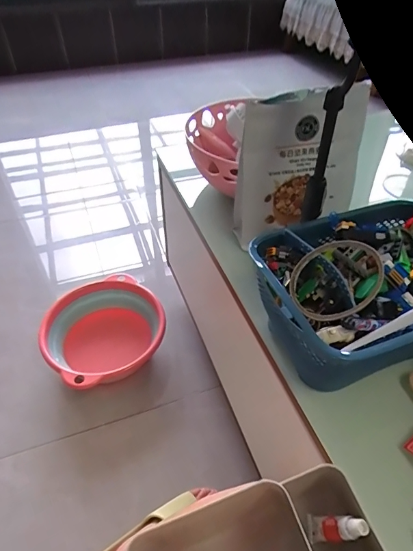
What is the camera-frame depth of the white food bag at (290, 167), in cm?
52.9
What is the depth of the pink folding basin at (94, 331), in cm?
89.4
